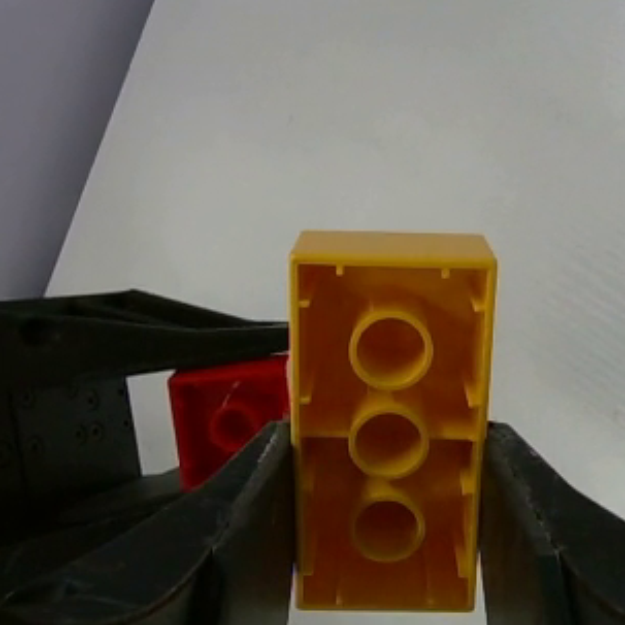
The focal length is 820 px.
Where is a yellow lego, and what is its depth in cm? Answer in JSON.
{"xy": [390, 312], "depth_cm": 12.5}
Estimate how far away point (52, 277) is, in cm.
71.4
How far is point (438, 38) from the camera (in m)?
0.436
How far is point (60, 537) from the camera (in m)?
0.197
